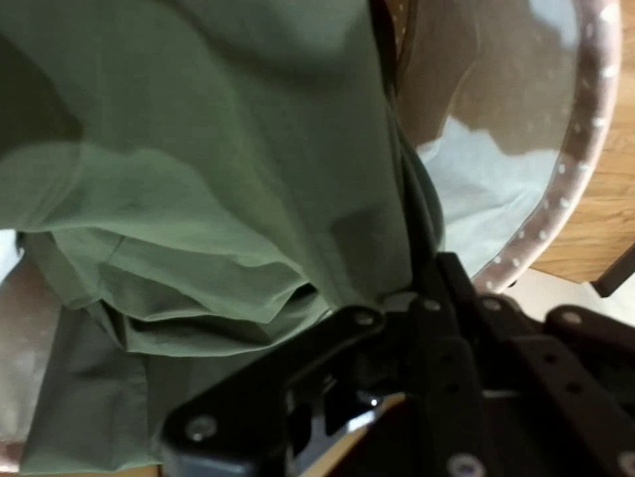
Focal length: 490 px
depth to pixel 318,413: 11 centimetres
pixel 605,373 vs pixel 628,245 nearer: pixel 605,373
measured depth of pixel 603,228: 210 centimetres
depth to pixel 469,387: 9 centimetres
pixel 168,454 range from camera: 8 centimetres
measured depth of pixel 374,372: 12 centimetres
